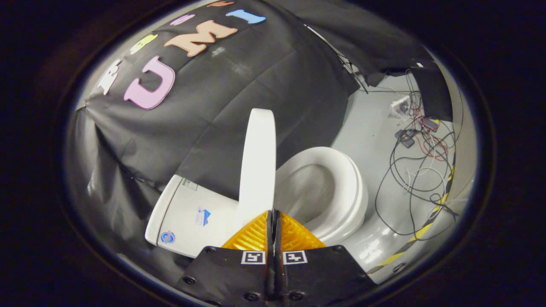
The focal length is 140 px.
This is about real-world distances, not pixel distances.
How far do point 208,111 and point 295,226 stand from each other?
0.637 m

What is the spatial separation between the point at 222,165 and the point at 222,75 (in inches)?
20.36

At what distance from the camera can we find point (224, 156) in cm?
66.2

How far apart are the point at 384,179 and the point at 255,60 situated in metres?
0.897

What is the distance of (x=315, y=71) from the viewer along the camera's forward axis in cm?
65.8

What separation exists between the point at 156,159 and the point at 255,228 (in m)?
0.736

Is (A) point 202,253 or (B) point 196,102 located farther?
(B) point 196,102

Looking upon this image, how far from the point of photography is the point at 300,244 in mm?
80

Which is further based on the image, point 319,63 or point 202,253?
point 319,63

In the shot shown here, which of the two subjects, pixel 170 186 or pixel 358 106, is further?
pixel 358 106

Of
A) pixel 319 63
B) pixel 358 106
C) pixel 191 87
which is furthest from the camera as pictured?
pixel 358 106

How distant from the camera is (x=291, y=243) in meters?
0.082

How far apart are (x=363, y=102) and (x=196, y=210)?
1.307 metres

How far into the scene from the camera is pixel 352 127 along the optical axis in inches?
33.04

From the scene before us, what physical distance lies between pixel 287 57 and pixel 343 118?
0.625 metres

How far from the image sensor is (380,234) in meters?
0.352

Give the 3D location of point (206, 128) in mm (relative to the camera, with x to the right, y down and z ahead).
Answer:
(-326, -164, 581)

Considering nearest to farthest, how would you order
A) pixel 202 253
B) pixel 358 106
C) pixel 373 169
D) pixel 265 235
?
pixel 202 253 < pixel 265 235 < pixel 373 169 < pixel 358 106

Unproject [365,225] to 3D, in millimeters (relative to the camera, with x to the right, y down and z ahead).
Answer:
(373, 318, 432)

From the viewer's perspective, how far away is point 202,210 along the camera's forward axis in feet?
1.246

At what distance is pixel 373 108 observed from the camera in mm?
780

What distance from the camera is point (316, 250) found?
6.6cm

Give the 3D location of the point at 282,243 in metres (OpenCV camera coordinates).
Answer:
(0.004, 0.069, 0.082)
